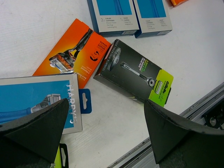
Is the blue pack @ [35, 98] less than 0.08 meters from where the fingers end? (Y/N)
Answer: N
